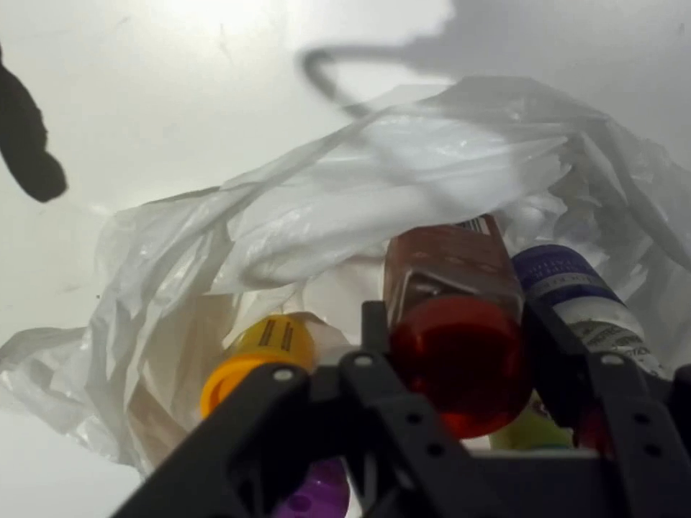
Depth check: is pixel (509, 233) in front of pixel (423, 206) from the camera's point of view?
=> Nope
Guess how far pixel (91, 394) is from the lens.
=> ~21.0 centimeters
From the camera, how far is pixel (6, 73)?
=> ~23.5 centimeters
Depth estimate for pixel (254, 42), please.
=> ~22.3 centimeters
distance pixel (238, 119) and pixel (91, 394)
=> ~13.0 centimeters
